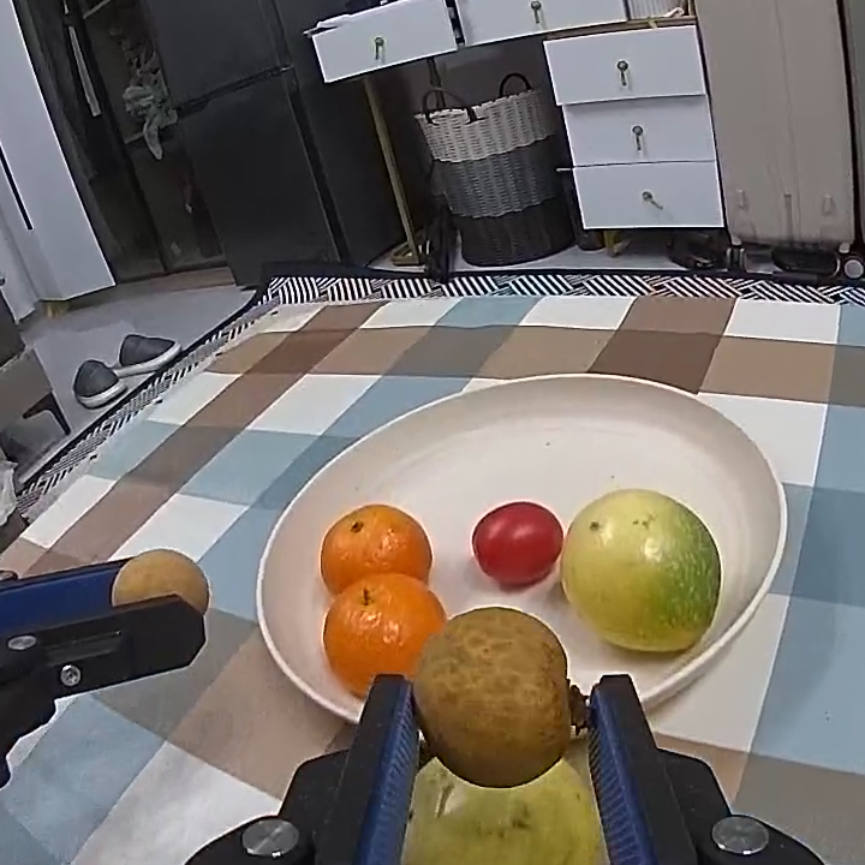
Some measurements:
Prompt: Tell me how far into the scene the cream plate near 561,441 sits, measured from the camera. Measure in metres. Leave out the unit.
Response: 0.338

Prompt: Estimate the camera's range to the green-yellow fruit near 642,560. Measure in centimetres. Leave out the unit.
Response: 20.8

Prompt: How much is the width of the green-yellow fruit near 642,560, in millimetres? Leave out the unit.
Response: 47

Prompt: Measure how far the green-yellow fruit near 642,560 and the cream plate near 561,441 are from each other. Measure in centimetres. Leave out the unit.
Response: 13.9

